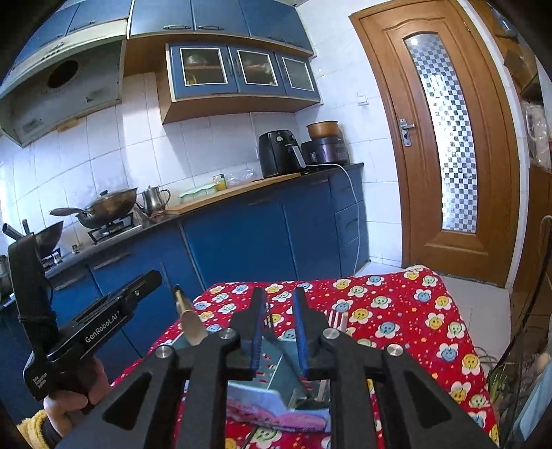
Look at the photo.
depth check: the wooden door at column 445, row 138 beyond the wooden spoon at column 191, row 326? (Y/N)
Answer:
Y
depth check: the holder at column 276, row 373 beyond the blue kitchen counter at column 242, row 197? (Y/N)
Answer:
N
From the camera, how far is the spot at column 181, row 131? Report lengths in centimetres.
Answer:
Roughly 107.7 centimetres.
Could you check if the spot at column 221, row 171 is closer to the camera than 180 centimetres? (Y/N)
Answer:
Y
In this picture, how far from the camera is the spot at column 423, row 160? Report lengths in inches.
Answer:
About 39.6 inches.
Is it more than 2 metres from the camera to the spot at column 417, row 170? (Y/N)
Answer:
N
